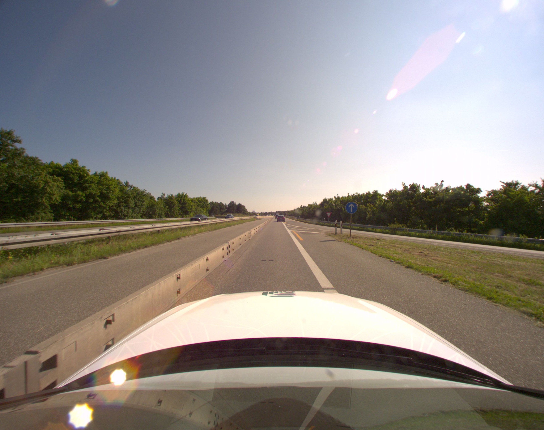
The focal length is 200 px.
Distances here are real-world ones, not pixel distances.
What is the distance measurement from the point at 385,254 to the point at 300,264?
328cm

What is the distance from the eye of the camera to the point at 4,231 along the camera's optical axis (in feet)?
52.2

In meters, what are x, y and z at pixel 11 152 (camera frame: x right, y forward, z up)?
(-25.35, 19.51, 5.76)

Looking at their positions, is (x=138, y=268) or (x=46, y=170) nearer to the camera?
(x=138, y=268)

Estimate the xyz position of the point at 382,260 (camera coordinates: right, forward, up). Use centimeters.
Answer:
(339, 648, -148)

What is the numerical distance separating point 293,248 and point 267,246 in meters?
1.33

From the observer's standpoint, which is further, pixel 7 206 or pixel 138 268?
pixel 7 206

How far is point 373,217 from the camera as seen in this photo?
98.0ft

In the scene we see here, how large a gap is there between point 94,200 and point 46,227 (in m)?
9.99

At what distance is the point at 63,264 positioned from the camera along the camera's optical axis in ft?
20.4

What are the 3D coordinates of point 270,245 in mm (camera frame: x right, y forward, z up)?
(-276, 10059, -1537)

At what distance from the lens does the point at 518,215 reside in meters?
16.5

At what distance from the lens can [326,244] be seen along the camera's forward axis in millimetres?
10225

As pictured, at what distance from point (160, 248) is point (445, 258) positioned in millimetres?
11482

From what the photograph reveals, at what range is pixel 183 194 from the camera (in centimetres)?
6105

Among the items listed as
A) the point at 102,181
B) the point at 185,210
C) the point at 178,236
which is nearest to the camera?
the point at 178,236

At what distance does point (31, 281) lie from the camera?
4877 mm

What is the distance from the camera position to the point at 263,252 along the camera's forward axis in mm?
8257

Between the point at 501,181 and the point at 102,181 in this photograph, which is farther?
the point at 102,181

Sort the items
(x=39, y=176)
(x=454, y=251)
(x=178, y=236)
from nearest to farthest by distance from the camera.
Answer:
(x=454, y=251) → (x=178, y=236) → (x=39, y=176)

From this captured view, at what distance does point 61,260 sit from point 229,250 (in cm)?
506

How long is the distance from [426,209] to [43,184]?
42520 millimetres

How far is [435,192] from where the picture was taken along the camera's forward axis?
25.0 m
